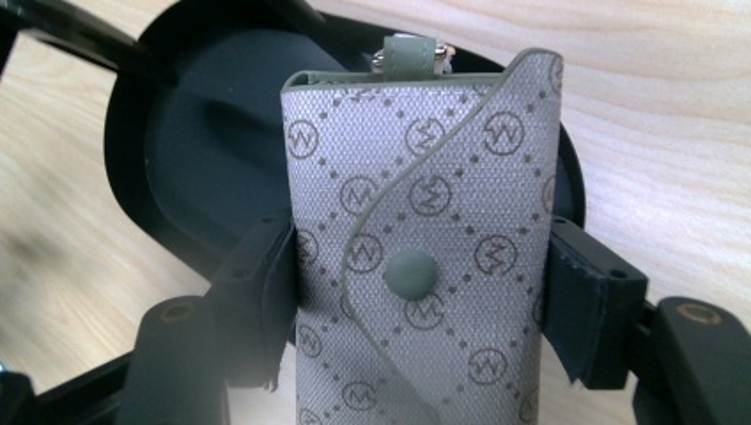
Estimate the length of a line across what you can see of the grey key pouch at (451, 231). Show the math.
True span ≈ 5.2 cm
Opposite edges: (298, 231), (549, 231)
Span in the image = 549 - 298 = 251 px
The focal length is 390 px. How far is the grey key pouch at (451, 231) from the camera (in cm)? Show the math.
Depth = focal length * true span / span in the image = 390 * 5.2 / 251 = 8.1 cm
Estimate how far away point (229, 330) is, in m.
0.067
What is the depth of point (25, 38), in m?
0.371
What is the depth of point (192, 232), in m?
0.251
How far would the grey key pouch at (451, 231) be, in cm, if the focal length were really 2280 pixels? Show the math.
Depth = focal length * true span / span in the image = 2280 * 5.2 / 251 = 47.2 cm
